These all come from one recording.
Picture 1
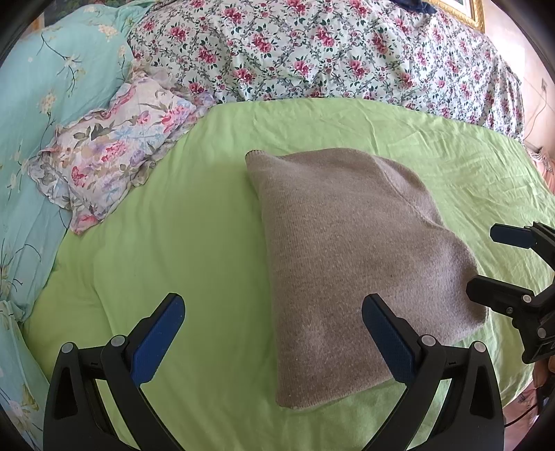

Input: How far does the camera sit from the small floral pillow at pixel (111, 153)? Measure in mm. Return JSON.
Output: {"result_mm": 328}
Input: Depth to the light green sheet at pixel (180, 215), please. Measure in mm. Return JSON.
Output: {"result_mm": 325}
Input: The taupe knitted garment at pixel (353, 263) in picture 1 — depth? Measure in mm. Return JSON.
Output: {"result_mm": 179}
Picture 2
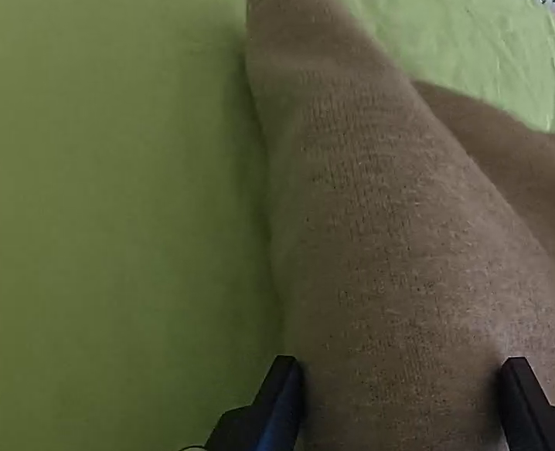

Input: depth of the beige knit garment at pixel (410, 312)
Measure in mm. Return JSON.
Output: {"result_mm": 119}
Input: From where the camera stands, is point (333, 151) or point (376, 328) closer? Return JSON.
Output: {"result": "point (376, 328)"}
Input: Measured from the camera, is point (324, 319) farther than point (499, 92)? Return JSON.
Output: {"result": false}
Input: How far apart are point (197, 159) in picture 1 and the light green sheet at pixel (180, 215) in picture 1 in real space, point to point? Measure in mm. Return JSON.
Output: {"result_mm": 140}
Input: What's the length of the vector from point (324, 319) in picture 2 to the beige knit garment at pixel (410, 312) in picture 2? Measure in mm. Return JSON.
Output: {"result_mm": 24}
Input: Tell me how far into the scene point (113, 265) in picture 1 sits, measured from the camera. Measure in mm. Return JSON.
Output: {"result_mm": 270}
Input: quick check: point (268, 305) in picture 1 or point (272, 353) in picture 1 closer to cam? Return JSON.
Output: {"result": "point (272, 353) in picture 1"}
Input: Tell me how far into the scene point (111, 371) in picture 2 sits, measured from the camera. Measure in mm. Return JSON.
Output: {"result_mm": 148}
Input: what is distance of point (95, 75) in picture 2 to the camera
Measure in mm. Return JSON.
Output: {"result_mm": 199}
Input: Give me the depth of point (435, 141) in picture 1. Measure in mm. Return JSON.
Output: {"result_mm": 384}
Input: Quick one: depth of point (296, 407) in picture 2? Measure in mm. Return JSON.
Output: {"result_mm": 114}
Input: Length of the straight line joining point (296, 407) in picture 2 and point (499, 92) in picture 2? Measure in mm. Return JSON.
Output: {"result_mm": 301}
